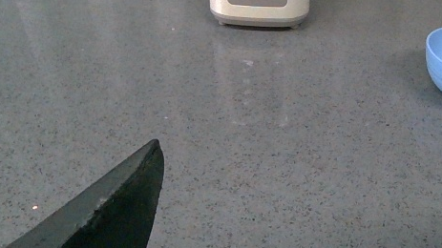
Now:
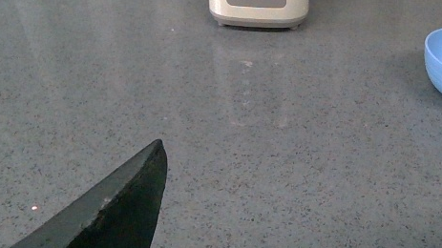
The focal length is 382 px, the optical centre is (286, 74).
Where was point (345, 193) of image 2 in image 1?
[346, 192]
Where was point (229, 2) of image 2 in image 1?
[230, 1]
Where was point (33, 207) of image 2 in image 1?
[34, 206]
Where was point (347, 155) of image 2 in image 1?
[348, 154]
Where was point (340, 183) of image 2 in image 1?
[341, 183]
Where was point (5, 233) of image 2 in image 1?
[5, 232]
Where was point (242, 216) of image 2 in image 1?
[242, 215]
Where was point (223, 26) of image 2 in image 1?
[224, 25]
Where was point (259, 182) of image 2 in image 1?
[260, 182]
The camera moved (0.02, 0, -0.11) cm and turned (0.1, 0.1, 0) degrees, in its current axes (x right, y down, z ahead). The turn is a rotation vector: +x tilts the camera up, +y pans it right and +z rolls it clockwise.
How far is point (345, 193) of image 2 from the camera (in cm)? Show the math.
In image 1: (346, 192)
Lens distortion: small
Without the rotation = (346, 192) rotated by (-0.1, -0.1, 0) degrees = (345, 193)
Disparity in x = 345 - 345 = 0 px, too small to triangulate
Estimated depth ~ 31.6 cm
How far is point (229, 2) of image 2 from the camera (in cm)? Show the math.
In image 1: (230, 1)
Lens distortion: small
Without the rotation = (230, 1) rotated by (-0.1, -0.1, 0) degrees = (229, 2)
Disparity in x = 229 - 229 = 0 px, too small to triangulate
Estimated depth ~ 53.4 cm
